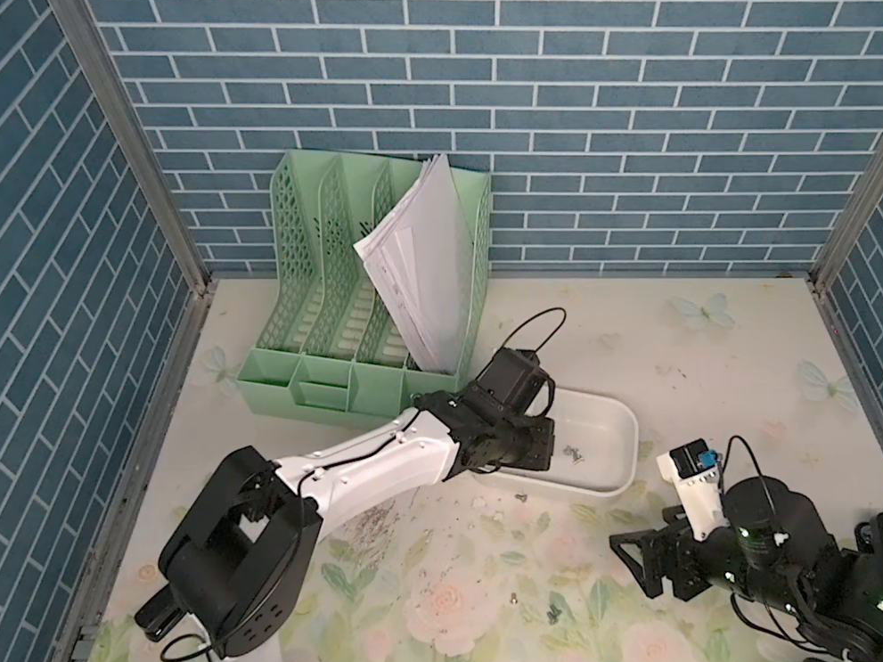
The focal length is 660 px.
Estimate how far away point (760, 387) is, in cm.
108.6
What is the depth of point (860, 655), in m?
0.506
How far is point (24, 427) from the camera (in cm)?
78.8
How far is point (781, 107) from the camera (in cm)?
100.7
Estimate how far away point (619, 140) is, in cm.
104.7
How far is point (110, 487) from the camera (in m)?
0.993
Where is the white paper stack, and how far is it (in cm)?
(422, 257), 93.1 cm
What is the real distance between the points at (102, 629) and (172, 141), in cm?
71.5
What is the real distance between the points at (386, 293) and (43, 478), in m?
0.489
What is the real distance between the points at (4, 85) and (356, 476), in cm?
66.1
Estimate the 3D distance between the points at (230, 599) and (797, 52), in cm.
98.1
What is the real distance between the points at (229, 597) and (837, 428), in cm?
93.5
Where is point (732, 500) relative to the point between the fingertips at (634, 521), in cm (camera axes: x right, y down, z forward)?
4.8, -6.7, -16.9
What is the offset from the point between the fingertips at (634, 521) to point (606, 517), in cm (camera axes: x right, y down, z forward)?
0.3, 4.9, 19.2
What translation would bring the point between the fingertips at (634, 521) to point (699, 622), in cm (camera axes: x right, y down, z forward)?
10.5, 15.8, 9.9
